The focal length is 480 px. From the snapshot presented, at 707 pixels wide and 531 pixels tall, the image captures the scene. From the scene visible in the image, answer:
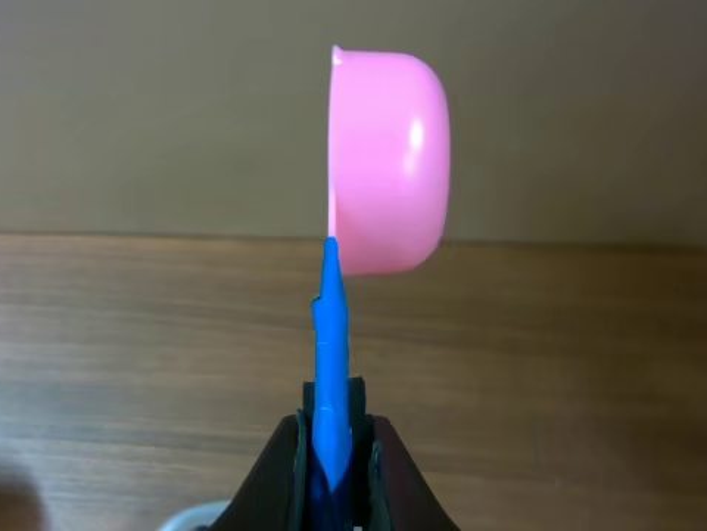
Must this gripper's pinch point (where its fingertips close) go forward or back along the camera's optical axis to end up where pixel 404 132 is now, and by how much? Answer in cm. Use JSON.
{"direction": "forward", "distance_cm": 3.7}

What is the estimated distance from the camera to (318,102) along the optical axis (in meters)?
0.408

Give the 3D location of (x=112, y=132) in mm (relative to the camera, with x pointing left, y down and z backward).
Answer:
(221, -122, -429)

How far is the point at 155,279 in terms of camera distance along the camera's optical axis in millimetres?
503

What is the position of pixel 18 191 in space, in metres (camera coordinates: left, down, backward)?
(0.350, -0.078, -0.484)

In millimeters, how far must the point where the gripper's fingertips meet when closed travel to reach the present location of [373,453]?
20

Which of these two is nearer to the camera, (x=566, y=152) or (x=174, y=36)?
(x=174, y=36)

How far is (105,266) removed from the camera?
510mm

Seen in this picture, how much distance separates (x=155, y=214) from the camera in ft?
1.685

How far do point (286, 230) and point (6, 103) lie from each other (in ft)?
0.928

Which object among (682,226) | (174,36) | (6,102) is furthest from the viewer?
(682,226)

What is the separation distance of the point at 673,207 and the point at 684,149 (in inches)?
3.21

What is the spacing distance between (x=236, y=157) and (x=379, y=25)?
0.590 feet

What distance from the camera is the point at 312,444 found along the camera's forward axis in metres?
0.078

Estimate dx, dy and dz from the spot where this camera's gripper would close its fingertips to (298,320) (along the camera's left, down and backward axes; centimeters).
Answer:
(5.3, 2.1, -38.5)

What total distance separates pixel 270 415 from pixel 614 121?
39.9 centimetres

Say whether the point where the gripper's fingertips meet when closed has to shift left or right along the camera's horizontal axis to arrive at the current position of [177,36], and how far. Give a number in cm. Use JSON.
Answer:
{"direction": "left", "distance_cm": 13.2}

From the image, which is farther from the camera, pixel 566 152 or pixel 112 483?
pixel 566 152

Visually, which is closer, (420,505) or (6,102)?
(420,505)

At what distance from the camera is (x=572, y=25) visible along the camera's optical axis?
360 millimetres

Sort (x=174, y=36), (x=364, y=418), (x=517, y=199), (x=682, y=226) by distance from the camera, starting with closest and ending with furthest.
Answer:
1. (x=364, y=418)
2. (x=174, y=36)
3. (x=517, y=199)
4. (x=682, y=226)

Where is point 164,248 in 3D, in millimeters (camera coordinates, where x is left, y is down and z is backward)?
(213, -19, -529)

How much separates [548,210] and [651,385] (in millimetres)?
196

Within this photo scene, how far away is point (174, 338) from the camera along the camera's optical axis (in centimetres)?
46.0

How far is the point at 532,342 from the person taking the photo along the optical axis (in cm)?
47.4

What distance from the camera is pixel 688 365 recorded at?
1.533 ft

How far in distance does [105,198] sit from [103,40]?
7.14 inches
